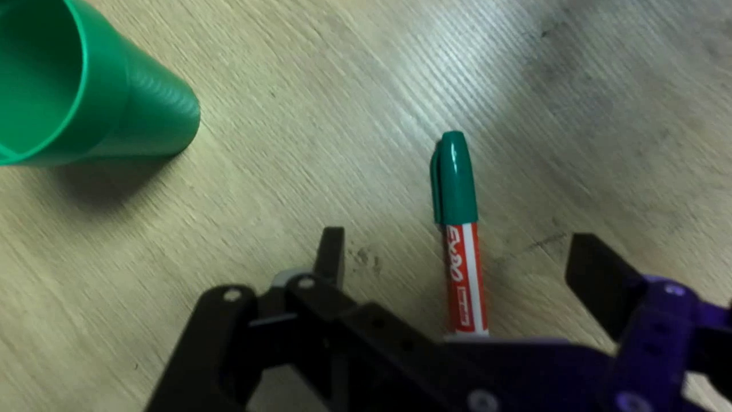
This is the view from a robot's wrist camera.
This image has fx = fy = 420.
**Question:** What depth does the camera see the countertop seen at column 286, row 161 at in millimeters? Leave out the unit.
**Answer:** 251

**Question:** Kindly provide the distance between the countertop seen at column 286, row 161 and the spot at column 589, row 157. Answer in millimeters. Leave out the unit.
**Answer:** 177

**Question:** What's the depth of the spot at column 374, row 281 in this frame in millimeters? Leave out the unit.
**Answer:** 249

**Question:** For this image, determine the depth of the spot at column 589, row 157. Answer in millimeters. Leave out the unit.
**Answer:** 242

